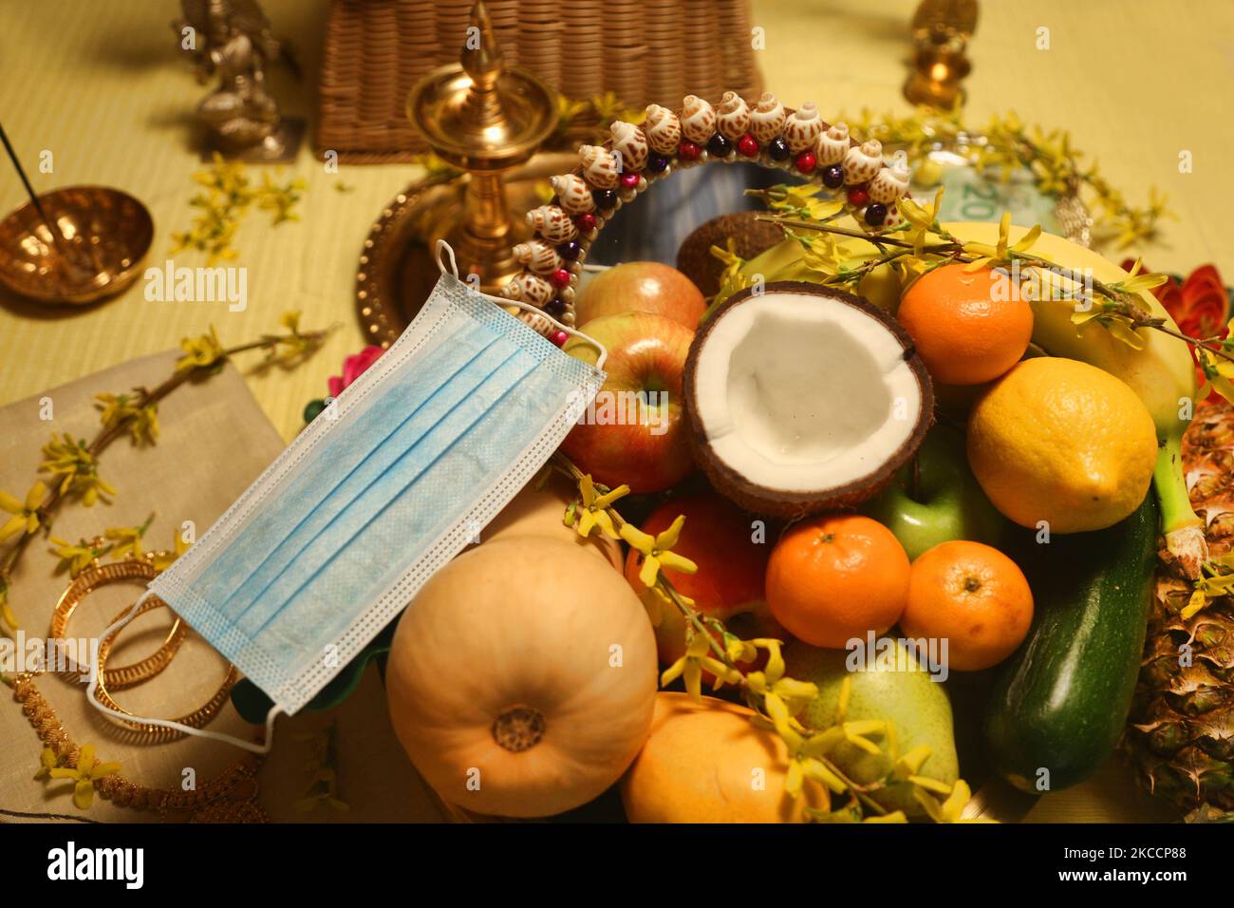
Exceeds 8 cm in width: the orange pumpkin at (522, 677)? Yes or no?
yes
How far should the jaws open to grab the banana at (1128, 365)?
~3.1 cm
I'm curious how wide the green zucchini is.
~4.5 cm
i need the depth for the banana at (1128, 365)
~55.9 cm
